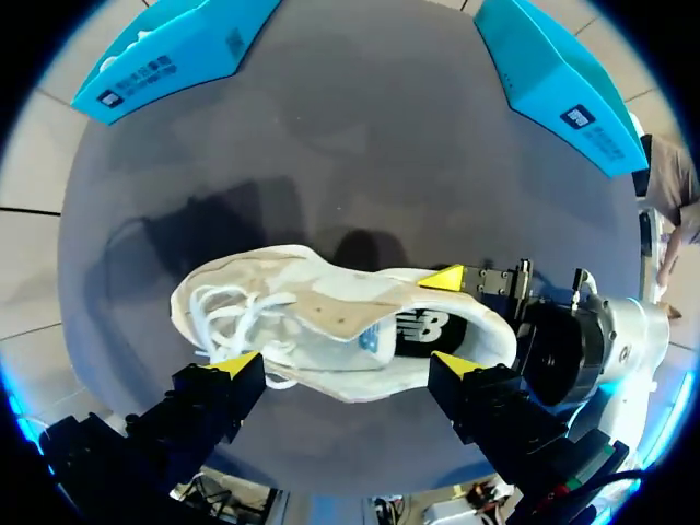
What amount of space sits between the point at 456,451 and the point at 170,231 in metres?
0.504

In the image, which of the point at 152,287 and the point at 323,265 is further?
the point at 152,287

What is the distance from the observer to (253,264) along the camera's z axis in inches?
6.86

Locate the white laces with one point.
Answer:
(225,311)

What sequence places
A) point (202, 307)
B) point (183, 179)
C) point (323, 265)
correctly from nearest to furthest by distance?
point (202, 307) → point (323, 265) → point (183, 179)

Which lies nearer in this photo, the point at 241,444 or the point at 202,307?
the point at 202,307

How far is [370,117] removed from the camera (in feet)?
0.721

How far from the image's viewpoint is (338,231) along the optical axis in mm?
225

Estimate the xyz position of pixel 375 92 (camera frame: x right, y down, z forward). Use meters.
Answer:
(0.033, -0.211, 0.218)

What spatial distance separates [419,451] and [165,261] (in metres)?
0.422

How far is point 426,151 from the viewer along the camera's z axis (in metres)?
0.222

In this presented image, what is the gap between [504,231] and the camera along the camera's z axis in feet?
0.745

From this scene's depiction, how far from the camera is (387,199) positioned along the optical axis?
8.83 inches

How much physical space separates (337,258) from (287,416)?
0.656ft

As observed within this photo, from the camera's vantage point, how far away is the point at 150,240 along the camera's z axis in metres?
0.222

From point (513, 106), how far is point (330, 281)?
364mm

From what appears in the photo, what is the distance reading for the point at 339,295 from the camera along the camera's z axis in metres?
0.142

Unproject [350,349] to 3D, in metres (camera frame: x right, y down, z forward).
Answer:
(0.002, 0.054, 0.148)
